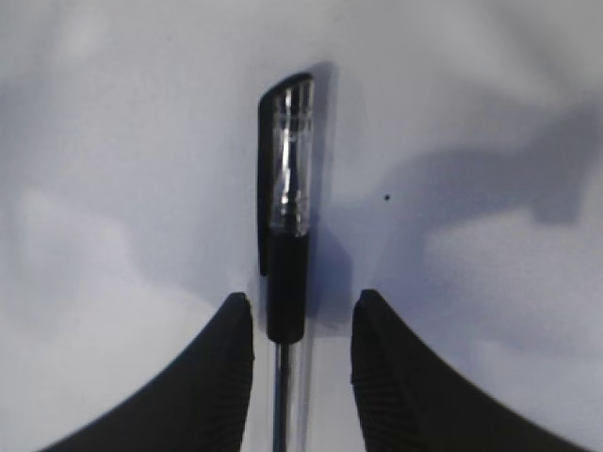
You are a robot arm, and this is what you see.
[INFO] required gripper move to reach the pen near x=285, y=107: 0.3 cm left, 5.1 cm up and 0.3 cm forward
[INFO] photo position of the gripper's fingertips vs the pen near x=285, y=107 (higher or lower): lower
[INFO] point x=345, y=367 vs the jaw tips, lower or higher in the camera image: lower
